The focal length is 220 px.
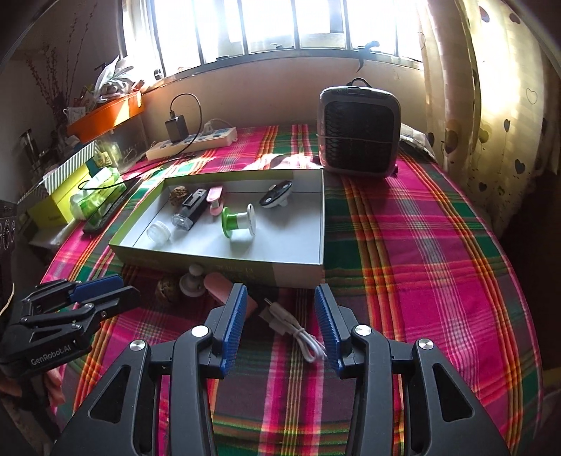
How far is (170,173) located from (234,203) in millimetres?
216

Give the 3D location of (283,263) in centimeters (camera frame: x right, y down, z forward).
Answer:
(0.3, 2.1, 16.1)

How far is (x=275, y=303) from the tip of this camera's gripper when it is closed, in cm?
3.2

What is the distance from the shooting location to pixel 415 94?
42.1 centimetres

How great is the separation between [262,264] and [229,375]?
9.1 centimetres

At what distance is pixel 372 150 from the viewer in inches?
10.01

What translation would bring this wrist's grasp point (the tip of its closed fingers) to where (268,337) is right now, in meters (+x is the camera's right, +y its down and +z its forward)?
(-0.009, 0.043, 0.025)

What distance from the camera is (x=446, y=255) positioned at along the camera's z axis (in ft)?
0.597

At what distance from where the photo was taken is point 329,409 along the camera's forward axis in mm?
108

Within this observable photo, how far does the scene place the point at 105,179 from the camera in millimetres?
353

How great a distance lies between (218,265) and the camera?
175mm

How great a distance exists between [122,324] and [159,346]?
0.500 feet

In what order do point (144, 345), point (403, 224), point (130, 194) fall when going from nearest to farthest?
point (144, 345), point (403, 224), point (130, 194)

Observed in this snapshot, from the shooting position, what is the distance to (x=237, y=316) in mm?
95

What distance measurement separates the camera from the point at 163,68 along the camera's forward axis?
45.5 cm

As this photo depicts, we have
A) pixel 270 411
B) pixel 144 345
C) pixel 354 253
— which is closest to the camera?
pixel 144 345

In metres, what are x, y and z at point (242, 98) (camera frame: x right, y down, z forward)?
(-0.103, -0.388, 0.518)

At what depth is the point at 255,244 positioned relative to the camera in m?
0.223

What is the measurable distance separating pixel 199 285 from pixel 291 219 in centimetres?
12.3

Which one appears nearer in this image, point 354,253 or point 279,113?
point 354,253

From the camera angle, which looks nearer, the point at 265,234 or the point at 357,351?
the point at 357,351

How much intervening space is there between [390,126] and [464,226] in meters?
0.165

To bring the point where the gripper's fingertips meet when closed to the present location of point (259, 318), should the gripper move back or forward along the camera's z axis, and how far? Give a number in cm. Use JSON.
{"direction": "forward", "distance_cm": 3.7}

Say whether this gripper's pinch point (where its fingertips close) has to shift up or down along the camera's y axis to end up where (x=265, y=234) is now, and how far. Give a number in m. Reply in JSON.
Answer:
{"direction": "up", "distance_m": 0.037}

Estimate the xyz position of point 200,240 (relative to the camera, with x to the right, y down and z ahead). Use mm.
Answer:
(-90, 6, 236)

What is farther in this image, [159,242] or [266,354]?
[159,242]

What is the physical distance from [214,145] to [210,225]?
0.285 m
